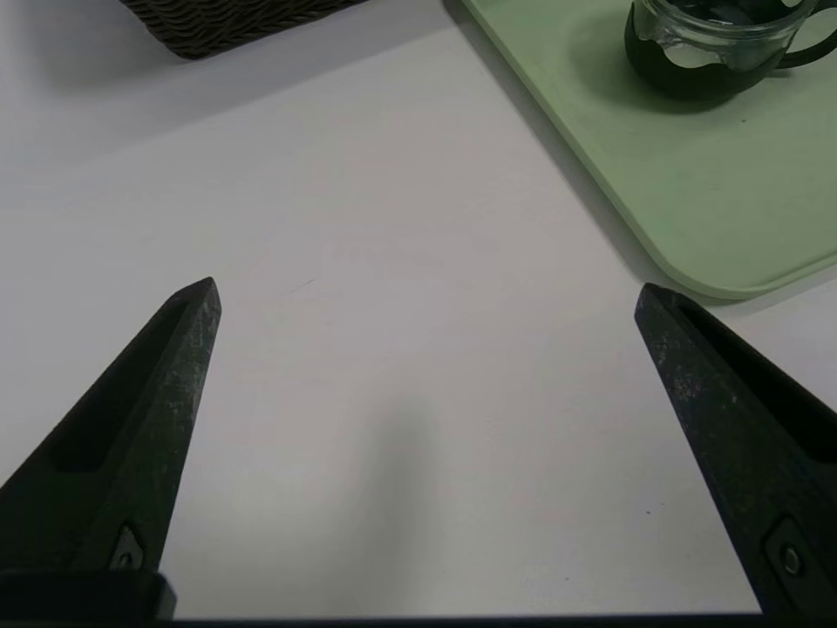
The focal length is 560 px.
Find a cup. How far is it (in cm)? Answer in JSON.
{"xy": [707, 46], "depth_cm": 24.5}
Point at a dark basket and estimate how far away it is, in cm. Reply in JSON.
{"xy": [200, 27], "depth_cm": 31.7}
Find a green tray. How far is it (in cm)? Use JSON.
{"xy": [761, 186], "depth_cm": 25.7}
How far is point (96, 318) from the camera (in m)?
0.267
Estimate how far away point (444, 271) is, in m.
0.258
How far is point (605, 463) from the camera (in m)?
0.214
